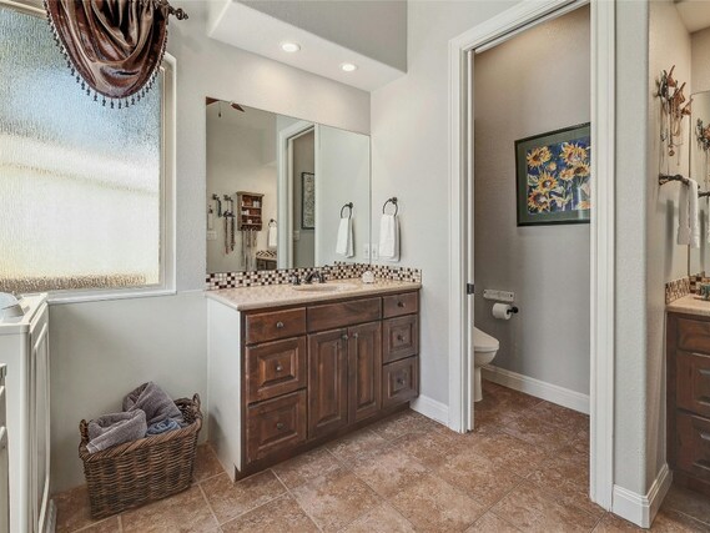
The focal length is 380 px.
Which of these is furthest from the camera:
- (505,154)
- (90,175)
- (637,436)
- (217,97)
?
(505,154)

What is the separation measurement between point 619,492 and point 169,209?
8.14 ft

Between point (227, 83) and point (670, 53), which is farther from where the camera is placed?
point (227, 83)

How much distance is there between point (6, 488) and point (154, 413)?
3.76ft

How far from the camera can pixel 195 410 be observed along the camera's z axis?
1847 millimetres

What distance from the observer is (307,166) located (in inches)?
102

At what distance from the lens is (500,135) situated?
2.91 meters

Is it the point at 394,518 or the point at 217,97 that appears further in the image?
the point at 217,97

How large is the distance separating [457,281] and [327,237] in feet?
3.28

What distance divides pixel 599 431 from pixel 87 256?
2450mm

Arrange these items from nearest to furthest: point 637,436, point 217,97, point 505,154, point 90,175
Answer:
1. point 637,436
2. point 90,175
3. point 217,97
4. point 505,154

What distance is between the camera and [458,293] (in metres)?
2.22

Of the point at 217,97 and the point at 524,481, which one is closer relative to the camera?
the point at 524,481

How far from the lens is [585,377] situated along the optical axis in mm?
2504

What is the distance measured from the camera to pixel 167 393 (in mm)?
1999

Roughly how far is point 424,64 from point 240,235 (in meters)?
1.58

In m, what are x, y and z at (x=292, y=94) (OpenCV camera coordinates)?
(-0.40, -1.11, 2.42)

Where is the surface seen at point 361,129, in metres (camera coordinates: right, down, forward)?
(0.05, -1.01, 2.77)

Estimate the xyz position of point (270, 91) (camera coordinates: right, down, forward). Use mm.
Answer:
(-522, -1078, 2327)

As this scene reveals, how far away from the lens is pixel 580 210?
2.47 m

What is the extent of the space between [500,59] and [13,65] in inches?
118

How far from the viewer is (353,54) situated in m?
2.25

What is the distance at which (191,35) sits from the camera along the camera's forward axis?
79.3 inches
